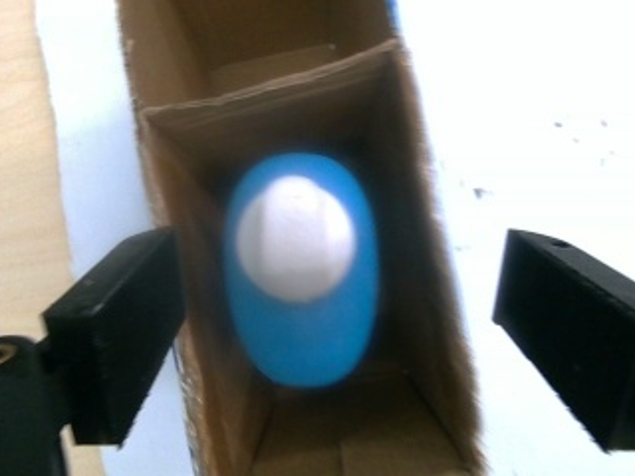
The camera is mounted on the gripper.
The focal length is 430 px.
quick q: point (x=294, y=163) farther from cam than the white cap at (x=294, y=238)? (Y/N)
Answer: Y.
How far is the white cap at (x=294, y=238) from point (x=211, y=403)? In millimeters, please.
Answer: 74 millimeters
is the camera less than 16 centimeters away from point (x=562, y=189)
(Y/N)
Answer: N.
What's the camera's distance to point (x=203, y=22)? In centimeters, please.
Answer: 26.2 centimeters, roughly.
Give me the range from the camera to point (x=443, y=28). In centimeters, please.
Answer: Roughly 32.2 centimeters.
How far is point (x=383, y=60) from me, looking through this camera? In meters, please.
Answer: Somewhere near 0.155 meters.
